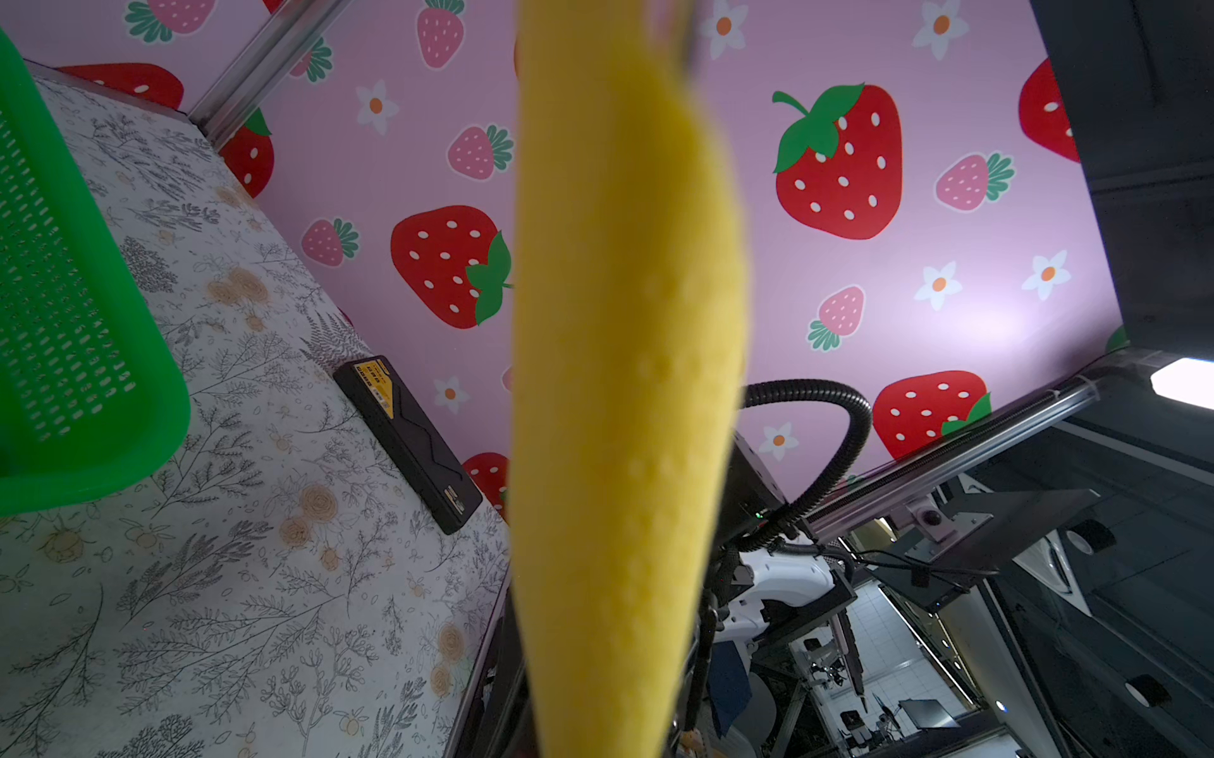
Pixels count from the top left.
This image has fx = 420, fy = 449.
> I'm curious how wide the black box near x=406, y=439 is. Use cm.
About 7.4 cm.
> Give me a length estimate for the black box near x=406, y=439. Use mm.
About 245 mm.
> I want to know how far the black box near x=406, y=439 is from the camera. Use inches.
About 21.8 in.
